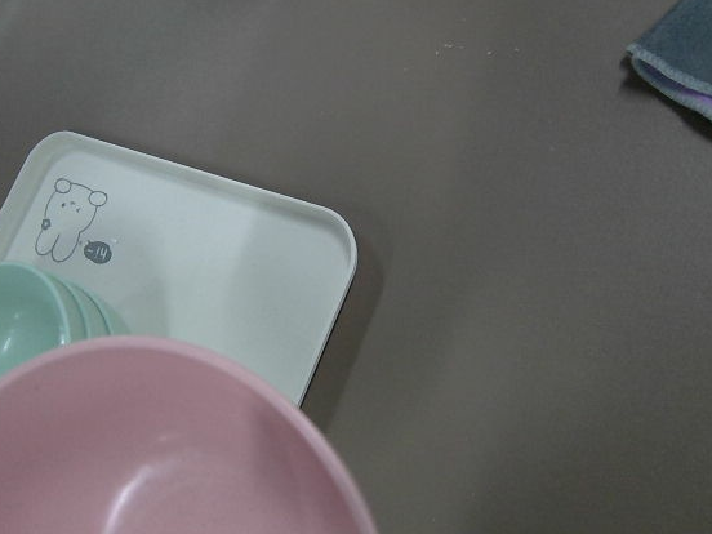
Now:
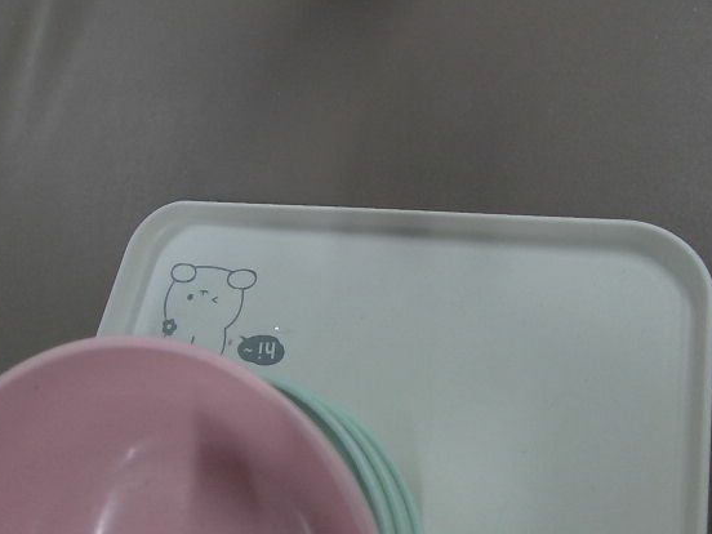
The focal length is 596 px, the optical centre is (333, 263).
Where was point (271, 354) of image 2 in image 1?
[103, 256]
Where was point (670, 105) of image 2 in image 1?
[389, 125]
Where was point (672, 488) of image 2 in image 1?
[296, 382]
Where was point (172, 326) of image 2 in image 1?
[47, 224]
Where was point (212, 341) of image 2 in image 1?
[70, 240]
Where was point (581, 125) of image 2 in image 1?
[332, 128]
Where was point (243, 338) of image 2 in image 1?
[88, 242]
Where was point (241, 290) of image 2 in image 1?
[95, 207]
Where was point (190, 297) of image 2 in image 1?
[63, 205]
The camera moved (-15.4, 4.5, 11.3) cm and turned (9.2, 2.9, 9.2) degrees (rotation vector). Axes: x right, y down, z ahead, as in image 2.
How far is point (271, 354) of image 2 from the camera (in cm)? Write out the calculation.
Match in image 1: (103, 256)
Lens distortion: small
Corrected for the turn = (103, 256) rotated by (-9.2, -2.9, -9.2) degrees = (73, 394)
Disparity in x = 73 - 271 = -198 px
Pixels from centre = 73 - 333 = -260 px
Depth = (focal length * move right - pixels from centre * move ahead) / disparity = (596 * (-15.4) - (-260) * 11.3) / (-198) = (-9178.4 - (-2938)) / (-198) = -6240.4 / (-198) = 31.5 cm
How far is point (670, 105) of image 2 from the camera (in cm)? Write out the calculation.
Match in image 1: (389, 125)
Lens distortion: small
Corrected for the turn = (389, 125) rotated by (-9.2, -2.9, -9.2) degrees = (343, 218)
Disparity in x = 343 - 670 = -327 px
Pixels from centre = 343 - 333 = 10 px
Depth = (focal length * move right - pixels from centre * move ahead) / disparity = (596 * (-15.4) - 10 * 11.3) / (-327) = (-9178.4 - 113) / (-327) = -9291.4 / (-327) = 28.4 cm
